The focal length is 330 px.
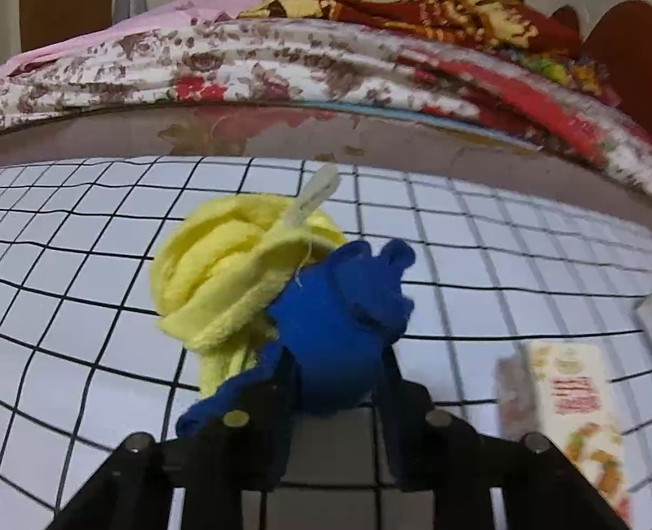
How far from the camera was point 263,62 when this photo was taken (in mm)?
285

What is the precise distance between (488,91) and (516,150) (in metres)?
0.077

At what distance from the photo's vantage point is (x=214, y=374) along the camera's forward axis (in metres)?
0.111

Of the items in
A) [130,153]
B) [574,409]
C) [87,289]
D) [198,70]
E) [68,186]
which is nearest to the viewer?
[574,409]

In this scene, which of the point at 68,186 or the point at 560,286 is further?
the point at 68,186

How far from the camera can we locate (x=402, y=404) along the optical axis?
0.082m

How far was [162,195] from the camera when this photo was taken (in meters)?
0.228

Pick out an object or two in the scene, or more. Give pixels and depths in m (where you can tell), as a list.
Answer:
- yellow cloth (232, 274): 0.105 m
- white grid table (48, 334)
- crumpled blue cloth (346, 317): 0.103 m

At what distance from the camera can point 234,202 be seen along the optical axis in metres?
0.121

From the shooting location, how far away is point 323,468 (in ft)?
0.380

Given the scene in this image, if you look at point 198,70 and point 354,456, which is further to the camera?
point 198,70

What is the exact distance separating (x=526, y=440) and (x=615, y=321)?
21.6 centimetres

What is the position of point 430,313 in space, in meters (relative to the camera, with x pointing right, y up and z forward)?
(0.058, -0.027, 0.178)

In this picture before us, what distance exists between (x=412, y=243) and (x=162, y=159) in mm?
228

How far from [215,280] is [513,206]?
0.279 meters

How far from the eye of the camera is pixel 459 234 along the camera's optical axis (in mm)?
232

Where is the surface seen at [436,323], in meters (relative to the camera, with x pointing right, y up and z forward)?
(0.061, -0.032, 0.174)

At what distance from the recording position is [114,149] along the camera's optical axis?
0.306m
